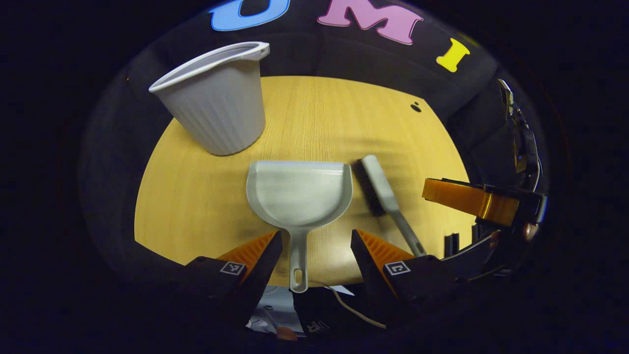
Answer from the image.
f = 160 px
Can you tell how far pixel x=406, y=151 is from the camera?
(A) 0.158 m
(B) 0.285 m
B
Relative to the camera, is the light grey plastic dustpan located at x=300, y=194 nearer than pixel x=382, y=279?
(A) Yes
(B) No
B
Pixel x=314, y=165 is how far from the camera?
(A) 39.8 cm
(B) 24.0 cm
B
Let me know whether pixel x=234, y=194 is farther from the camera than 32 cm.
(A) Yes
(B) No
B
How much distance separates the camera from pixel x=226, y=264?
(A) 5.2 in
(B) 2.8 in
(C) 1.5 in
B
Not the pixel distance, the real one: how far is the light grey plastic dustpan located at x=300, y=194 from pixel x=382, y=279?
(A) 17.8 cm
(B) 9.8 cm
A
